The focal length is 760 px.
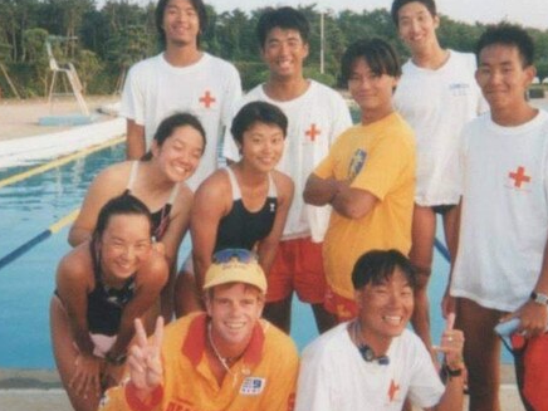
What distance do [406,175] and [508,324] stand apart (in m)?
0.74

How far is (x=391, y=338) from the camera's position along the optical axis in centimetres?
261

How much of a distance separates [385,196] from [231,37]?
4684 cm

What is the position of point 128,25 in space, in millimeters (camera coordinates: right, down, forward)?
(-8276, -10255, 43726)

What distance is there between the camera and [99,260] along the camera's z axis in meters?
2.91

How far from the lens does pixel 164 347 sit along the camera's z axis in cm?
259

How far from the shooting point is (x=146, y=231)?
9.34ft

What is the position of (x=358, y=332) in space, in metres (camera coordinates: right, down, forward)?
(0.29, 0.44, 2.61)

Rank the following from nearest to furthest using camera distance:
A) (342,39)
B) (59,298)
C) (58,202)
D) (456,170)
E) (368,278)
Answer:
(368,278) < (59,298) < (456,170) < (58,202) < (342,39)

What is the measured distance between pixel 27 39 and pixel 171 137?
1554 inches

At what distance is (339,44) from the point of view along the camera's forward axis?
4577cm

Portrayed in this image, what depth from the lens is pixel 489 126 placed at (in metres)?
2.81

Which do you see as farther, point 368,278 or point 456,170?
point 456,170

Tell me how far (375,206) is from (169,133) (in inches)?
36.0

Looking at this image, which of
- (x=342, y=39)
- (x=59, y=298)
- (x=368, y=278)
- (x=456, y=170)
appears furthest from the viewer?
(x=342, y=39)

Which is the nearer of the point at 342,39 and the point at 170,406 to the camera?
the point at 170,406

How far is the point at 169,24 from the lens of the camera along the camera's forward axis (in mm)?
3886

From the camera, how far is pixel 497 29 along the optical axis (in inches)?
111

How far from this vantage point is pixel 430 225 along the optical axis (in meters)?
3.51

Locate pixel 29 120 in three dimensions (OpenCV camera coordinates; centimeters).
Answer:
(-720, -252, 2269)

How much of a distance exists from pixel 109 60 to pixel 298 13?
4130 centimetres

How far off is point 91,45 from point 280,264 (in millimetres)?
48462
